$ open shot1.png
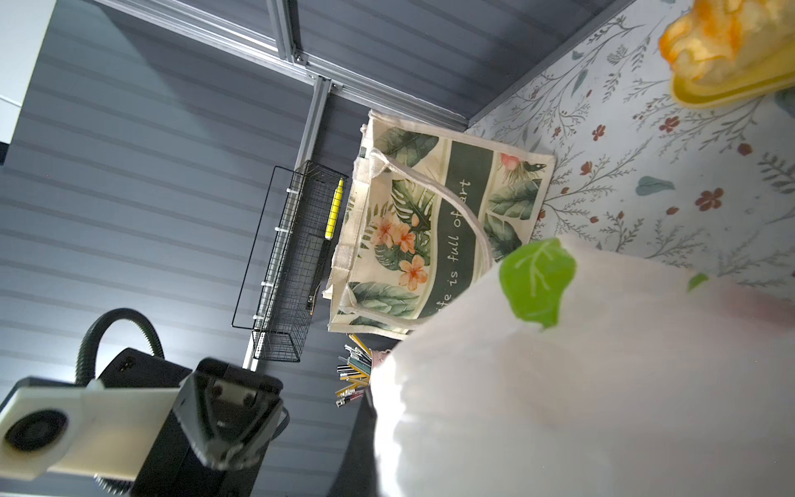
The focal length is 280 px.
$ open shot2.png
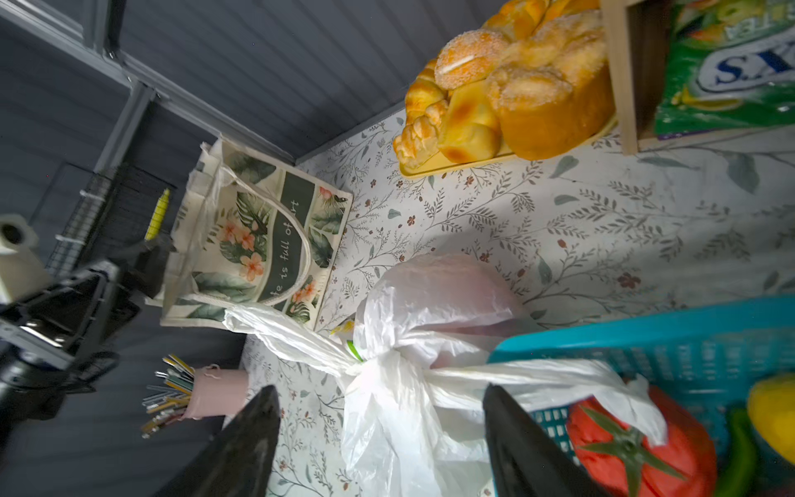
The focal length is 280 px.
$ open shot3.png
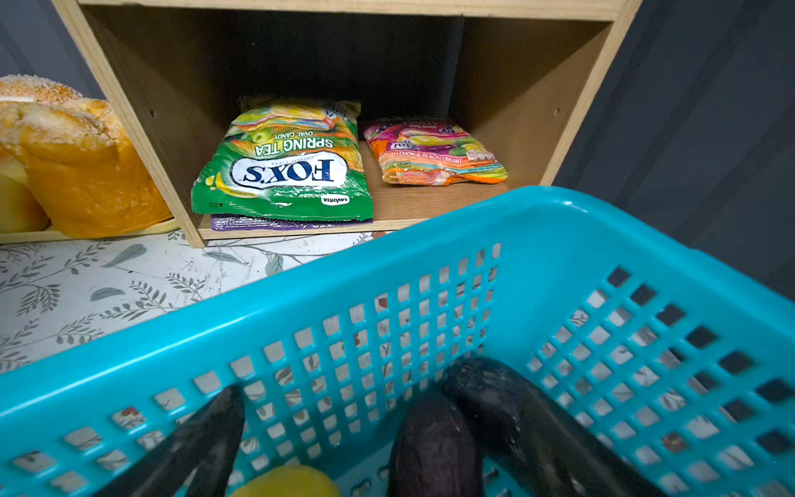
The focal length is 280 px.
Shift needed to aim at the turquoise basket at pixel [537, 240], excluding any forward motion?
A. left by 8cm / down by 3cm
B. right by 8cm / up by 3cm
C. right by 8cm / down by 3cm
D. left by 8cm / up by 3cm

B

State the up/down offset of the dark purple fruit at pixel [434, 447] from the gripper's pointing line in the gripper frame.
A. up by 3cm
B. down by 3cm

B

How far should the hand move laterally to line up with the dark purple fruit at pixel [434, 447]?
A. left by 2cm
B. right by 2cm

B

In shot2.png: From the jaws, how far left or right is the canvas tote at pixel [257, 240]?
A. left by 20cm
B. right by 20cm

A

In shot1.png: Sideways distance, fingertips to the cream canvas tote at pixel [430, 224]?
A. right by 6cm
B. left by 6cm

A

